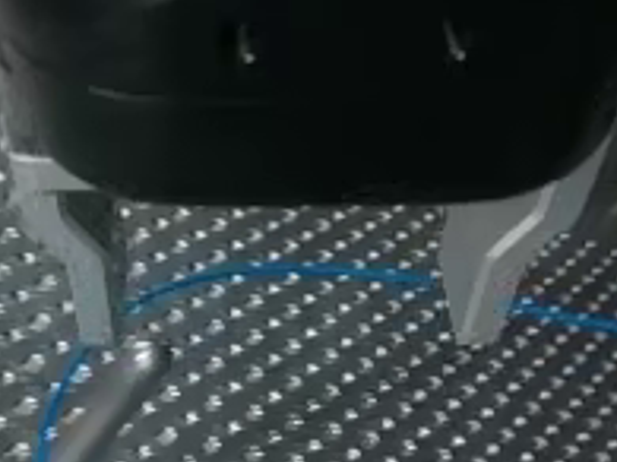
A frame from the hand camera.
How much distance separates the camera from the surface at (x=352, y=254)?
[1] 29 cm
[2] 51 cm
2
Quick one: the surface at (x=162, y=352) or the surface at (x=542, y=276), which is farther out from the camera?
[1] the surface at (x=162, y=352)
[2] the surface at (x=542, y=276)
2
At what distance from the camera does the surface at (x=504, y=374) appear?
[1] 51 cm
[2] 21 cm
[3] 33 cm
1
How far is the surface at (x=11, y=457) from where the picture was taken?
[1] 36 cm
[2] 17 cm
[3] 165 cm
[4] 77 cm
1
